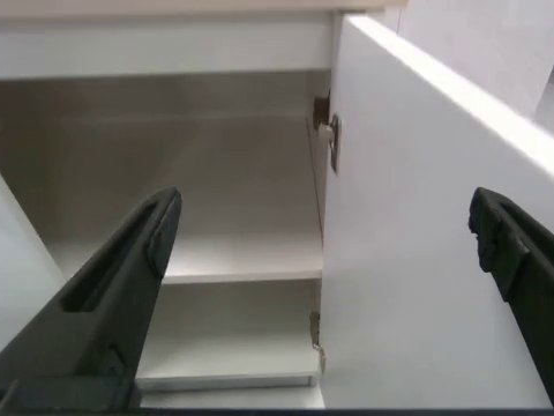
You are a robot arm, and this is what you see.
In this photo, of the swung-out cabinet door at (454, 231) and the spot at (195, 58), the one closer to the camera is the swung-out cabinet door at (454, 231).
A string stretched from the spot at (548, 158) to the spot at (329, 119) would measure 10 inches.
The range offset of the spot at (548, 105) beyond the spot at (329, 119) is 47 inches.
